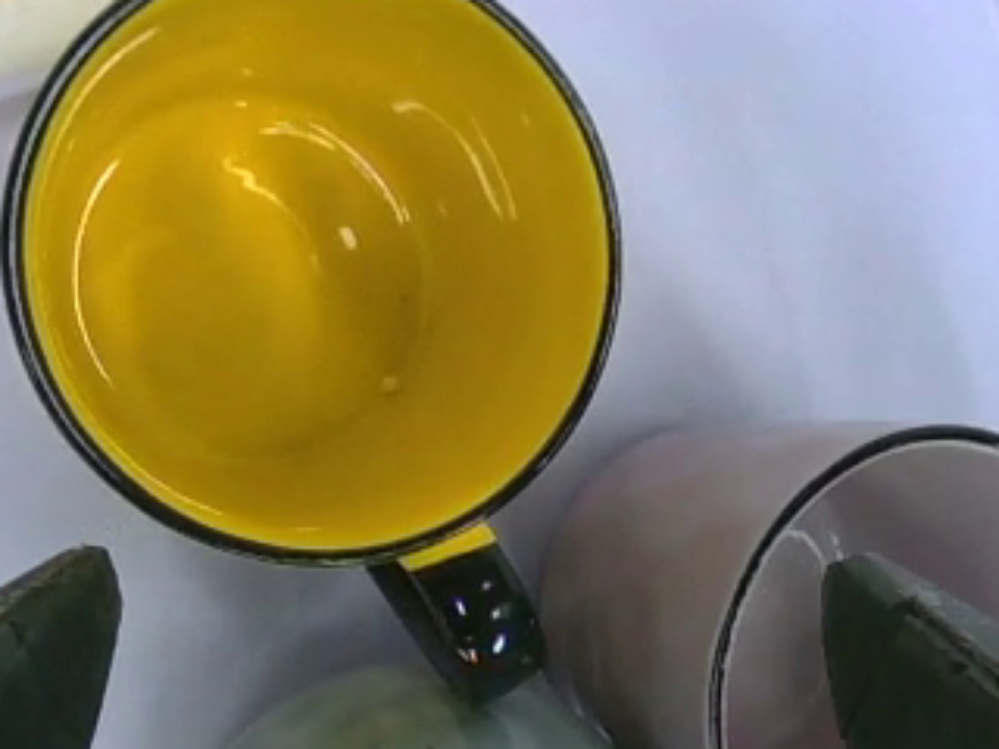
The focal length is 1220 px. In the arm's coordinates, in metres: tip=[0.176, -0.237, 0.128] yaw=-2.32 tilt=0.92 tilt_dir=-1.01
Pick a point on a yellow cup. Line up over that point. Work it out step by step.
Yellow cup: pixel (307, 241)
Where the gripper would land: (413, 565)
Gap right in the image ≈ -0.001 m
Gap up in the image ≈ 0.058 m
Image right, in the arm's axes = (cos(yaw), sin(yaw)) = (cos(-2.32), sin(-2.32)) = (-0.681, -0.732)
Image up, in the arm's axes = (-sin(yaw), cos(yaw)) = (0.732, -0.681)
Move = gap right × image right + gap up × image up = -0.001 × (-0.681, -0.732) + 0.058 × (0.732, -0.681) = (0.043, -0.039) m
New position = tip + move = (0.176, -0.237) + (0.043, -0.039) = (0.219, -0.276) m
Distance to move = √(0.043² + (-0.039)²) = 0.058 m
Lined up to begin with (within 0.02 m)? 0.058 ≥ 0.02, so no
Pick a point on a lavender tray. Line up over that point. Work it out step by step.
Lavender tray: pixel (947, 85)
Where the gripper would land: (413, 565)
Gap right in the image ≈ 0.160 m
Gap up in the image ≈ 0.105 m
Image right, in the arm's axes = (cos(yaw), sin(yaw)) = (cos(-2.32), sin(-2.32)) = (-0.681, -0.732)
Image up, in the arm's axes = (-sin(yaw), cos(yaw)) = (0.732, -0.681)
Move = gap right × image right + gap up × image up = 0.160 × (-0.681, -0.732) + 0.105 × (0.732, -0.681) = (-0.032, -0.189) m
New position = tip + move = (0.176, -0.237) + (-0.032, -0.189) = (0.144, -0.426) m
Distance to move = √((-0.032)² + (-0.189)²) = 0.192 m
Lined up to begin with (within 0.02 m)? 0.192 ≥ 0.02, so no
